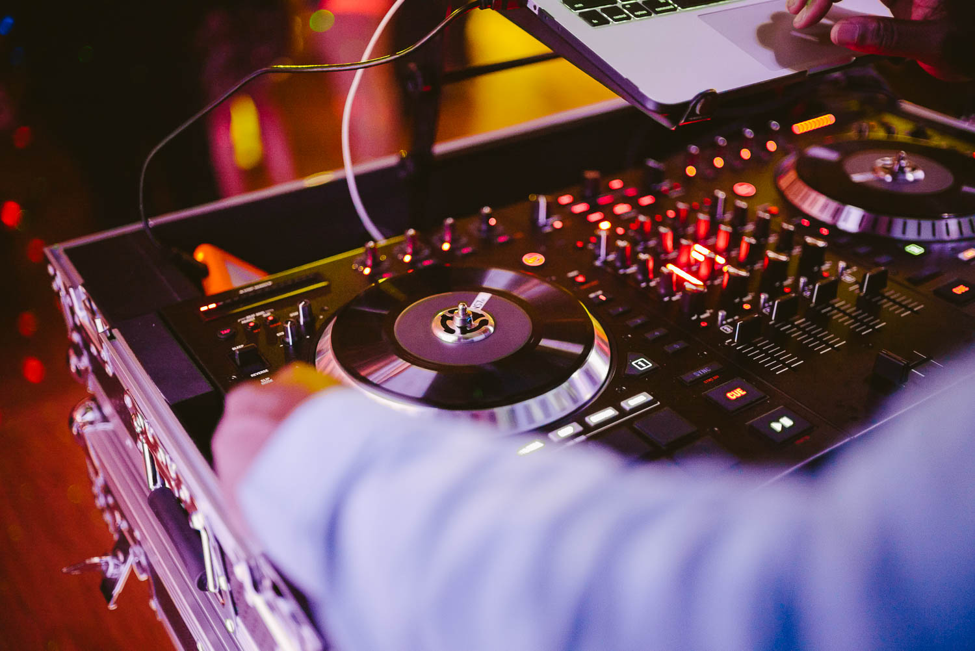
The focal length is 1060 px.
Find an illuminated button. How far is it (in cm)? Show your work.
Location: (780, 425)
Endpoints: (748, 425), (811, 425)
Apparent span = 811 - 748 = 63 px
Physical span ≈ 3.8 cm
Distance = focal length * physical span / apparent span = 1060 * 3.8 / 63 = 63.9 cm
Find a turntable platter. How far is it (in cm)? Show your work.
Location: (471, 345)
Endpoints: (325, 333), (608, 357)
Apparent span = sqrt((608 - 325)^2 + (357 - 333)^2) = 284 px
Physical span ≈ 17.6 cm
Distance = focal length * physical span / apparent span = 1060 * 17.6 / 284 = 65.7 cm
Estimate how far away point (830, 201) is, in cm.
82.6
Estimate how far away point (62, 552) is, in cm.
89.3
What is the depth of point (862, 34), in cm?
74.5
